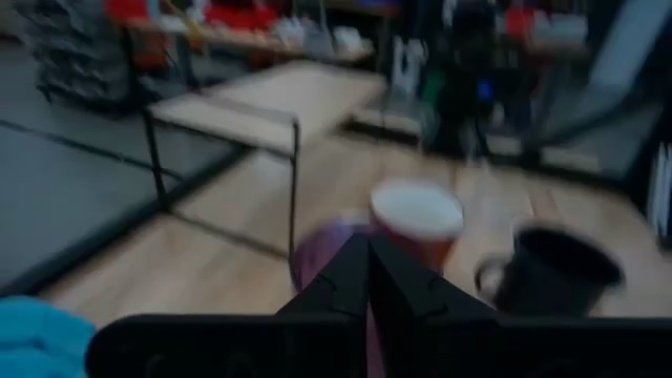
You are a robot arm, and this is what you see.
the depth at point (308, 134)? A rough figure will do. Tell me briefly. Point (308, 134) appears at a camera distance of 39cm.
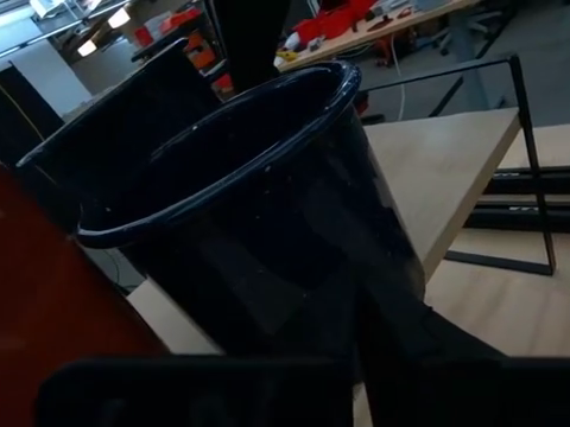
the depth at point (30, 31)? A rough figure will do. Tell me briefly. Point (30, 31) appears at a camera distance of 335cm.
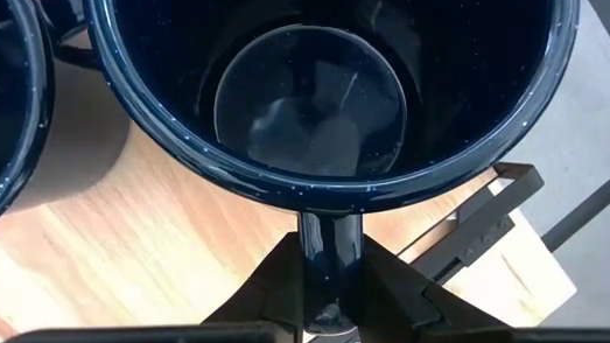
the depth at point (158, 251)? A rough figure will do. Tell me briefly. Point (158, 251) appears at a camera distance of 19cm.
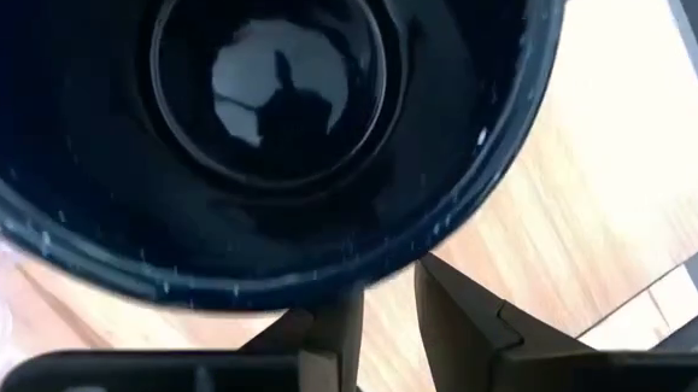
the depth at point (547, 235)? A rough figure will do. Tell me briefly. Point (547, 235) appears at a camera distance of 17cm.
